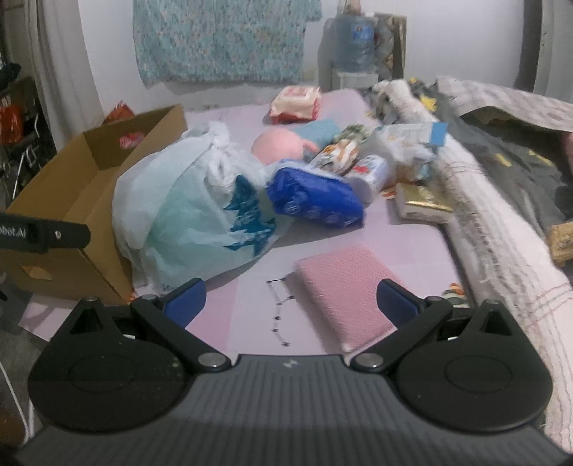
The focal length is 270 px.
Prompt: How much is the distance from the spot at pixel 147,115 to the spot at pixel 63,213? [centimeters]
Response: 30.3 cm

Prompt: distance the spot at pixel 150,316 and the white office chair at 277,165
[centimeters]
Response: white office chair not found

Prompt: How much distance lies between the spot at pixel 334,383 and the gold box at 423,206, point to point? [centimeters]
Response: 33.1 cm

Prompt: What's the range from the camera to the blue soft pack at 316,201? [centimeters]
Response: 30.6 cm

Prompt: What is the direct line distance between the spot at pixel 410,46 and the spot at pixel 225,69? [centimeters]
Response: 134.5 cm

